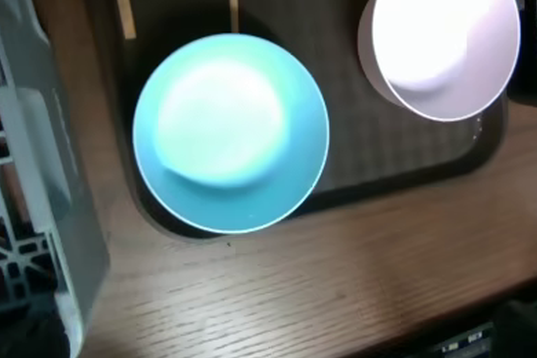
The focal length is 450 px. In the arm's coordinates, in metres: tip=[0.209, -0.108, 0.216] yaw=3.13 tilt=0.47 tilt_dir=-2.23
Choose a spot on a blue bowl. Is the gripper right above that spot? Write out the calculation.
Blue bowl: pixel (230, 116)
Spot straight below the gripper: (179, 200)
Offset right in the picture ≈ 0.037 m
Offset up in the picture ≈ 0.053 m
Picture right, in the arm's axes = (cos(yaw), sin(yaw)) = (cos(3.13), sin(3.13)) = (-1.000, 0.012)
Picture up, in the arm's axes = (-sin(yaw), cos(yaw)) = (-0.012, -1.000)
Move = offset right × picture right + offset up × picture up = 0.037 × (-1.000, 0.012) + 0.053 × (-0.012, -1.000) = (-0.038, -0.053) m
Target = tip + move = (0.209, -0.108) + (-0.038, -0.053) = (0.171, -0.161) m
Distance to move = √((-0.038)² + (-0.053)²) = 0.065 m
Lined up (within 0.02 m)? 0.065 ≥ 0.02, so no
